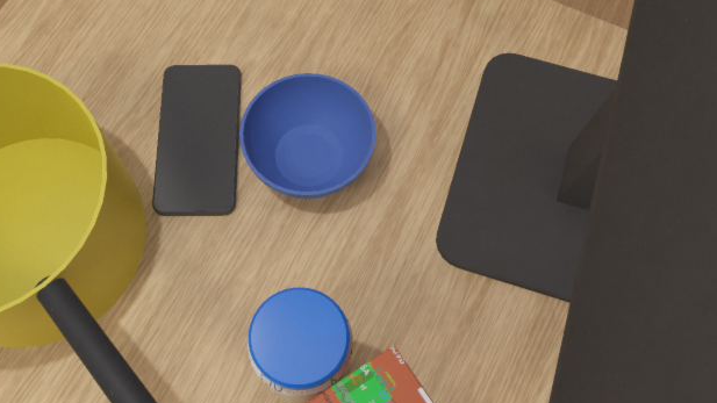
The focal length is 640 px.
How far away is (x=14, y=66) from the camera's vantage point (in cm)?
47.5

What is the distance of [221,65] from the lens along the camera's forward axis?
607 mm

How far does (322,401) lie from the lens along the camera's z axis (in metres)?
0.32

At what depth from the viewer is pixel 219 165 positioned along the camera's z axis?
0.57 m

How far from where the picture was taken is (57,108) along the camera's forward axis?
20.42 inches

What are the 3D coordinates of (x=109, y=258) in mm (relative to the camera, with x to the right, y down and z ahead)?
(-189, 43, 475)

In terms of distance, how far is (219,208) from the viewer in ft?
1.81

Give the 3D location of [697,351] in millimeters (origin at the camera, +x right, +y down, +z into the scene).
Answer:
(119, 53, 231)

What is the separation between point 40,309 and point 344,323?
0.22 meters

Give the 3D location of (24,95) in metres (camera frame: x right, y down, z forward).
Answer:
(-0.271, -0.086, 0.510)

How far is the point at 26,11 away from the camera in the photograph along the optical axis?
2.069ft

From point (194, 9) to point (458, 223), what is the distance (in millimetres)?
335

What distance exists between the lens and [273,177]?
560 millimetres

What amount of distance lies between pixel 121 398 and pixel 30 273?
21.5cm

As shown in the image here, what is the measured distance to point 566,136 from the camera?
59.2 centimetres
